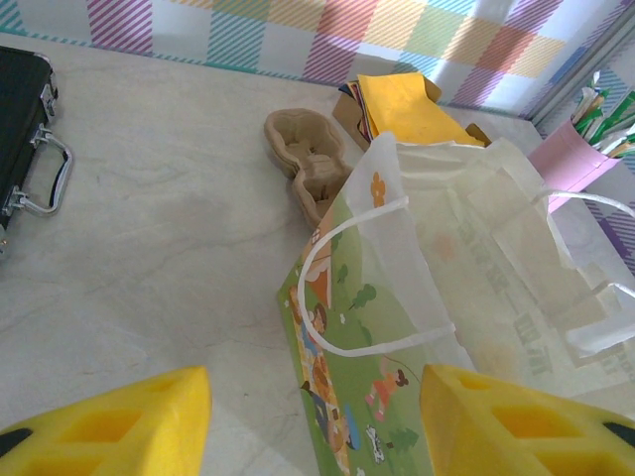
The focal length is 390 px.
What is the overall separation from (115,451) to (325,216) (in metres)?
0.283

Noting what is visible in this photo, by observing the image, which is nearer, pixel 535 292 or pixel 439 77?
pixel 535 292

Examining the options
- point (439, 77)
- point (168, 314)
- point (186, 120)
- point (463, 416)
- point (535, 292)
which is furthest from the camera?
point (439, 77)

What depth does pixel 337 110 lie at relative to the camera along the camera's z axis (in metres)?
0.666

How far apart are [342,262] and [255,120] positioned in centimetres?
38.7

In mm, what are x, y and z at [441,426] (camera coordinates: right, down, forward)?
(27, 39, 81)

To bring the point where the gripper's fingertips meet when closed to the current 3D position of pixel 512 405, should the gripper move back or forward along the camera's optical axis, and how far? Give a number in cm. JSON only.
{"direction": "back", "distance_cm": 2.3}

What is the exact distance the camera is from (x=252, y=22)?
0.631 meters

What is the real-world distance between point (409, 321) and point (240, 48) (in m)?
0.602

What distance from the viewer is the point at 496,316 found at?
1.057ft

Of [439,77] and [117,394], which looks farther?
[439,77]

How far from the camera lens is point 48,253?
401 millimetres

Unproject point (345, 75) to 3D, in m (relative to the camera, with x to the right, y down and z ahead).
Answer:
(0.066, -0.317, 0.753)

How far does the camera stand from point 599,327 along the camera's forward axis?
0.248 metres

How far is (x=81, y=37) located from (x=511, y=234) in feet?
2.186

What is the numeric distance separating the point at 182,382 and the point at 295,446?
0.342m

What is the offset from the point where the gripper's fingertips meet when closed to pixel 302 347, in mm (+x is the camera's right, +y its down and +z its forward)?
(-11, 79, 318)

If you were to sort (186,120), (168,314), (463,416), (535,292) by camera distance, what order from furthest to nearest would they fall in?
(186,120), (168,314), (535,292), (463,416)

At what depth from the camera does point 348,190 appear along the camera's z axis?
296 millimetres

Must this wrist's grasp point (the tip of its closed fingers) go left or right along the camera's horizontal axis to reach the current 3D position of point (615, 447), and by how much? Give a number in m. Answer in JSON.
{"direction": "right", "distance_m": 0.044}

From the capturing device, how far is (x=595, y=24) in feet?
2.532

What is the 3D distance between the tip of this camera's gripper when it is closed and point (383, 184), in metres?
0.171

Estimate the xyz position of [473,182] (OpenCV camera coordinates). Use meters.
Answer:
(0.135, -0.047, 0.324)

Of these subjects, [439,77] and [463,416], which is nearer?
[463,416]

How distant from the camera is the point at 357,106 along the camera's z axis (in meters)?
0.630

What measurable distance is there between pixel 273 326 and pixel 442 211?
0.717ft

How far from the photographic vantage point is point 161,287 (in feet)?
1.378
